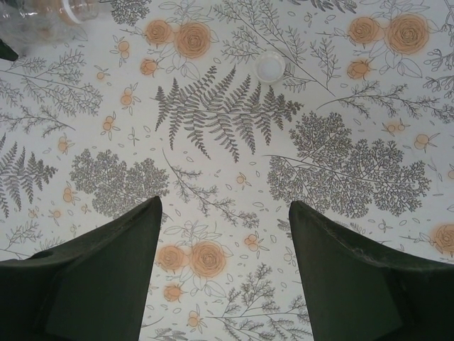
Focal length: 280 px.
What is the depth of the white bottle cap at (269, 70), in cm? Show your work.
Physical span ≈ 3.2 cm
Endpoints: (269, 51), (269, 84)
Span in the image = 84 - 51 = 33 px
Depth = focal length · physical span / span in the image = 280 · 3.2 / 33 = 27.2 cm
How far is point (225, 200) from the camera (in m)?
0.30
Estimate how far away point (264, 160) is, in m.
0.29
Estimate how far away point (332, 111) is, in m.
0.28
